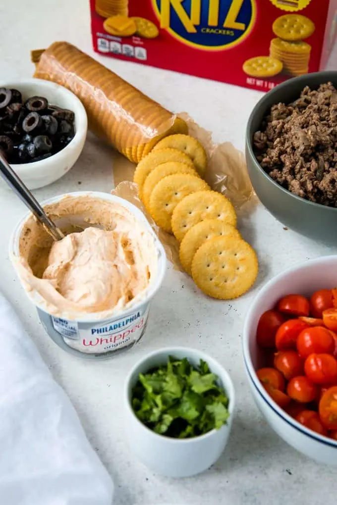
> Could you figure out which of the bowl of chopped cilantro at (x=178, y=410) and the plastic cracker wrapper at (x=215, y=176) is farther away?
The plastic cracker wrapper sits farther back.
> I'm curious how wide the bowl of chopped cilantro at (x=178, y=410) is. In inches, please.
Close to 2.6 inches.
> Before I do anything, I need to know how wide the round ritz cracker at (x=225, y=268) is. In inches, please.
1.9 inches wide.
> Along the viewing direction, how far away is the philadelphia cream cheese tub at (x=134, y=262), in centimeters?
70.3 centimeters.
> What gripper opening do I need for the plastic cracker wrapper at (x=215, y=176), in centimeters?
11.0 centimeters wide.
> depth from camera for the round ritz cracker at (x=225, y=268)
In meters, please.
About 0.736 meters from the camera.
